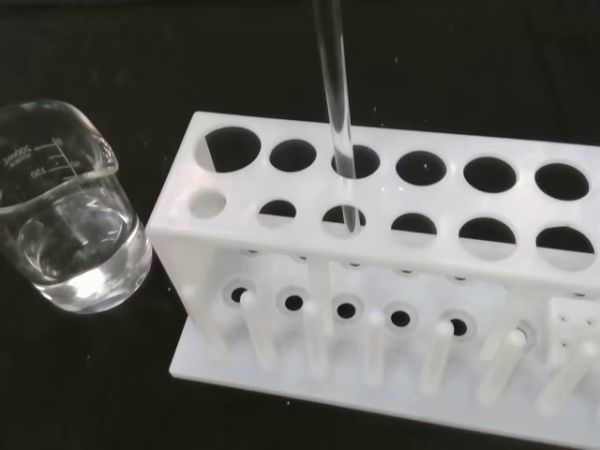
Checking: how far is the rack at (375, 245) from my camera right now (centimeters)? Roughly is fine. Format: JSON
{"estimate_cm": 22}
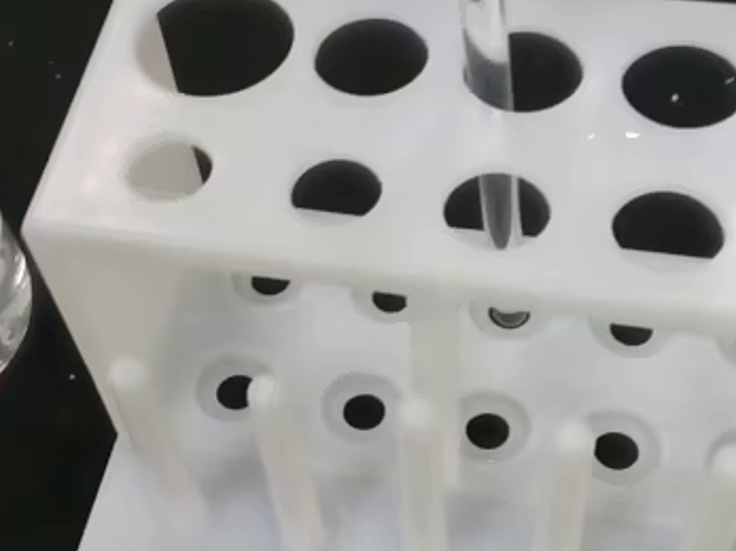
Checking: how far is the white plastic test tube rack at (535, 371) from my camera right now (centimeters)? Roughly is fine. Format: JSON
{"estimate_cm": 30}
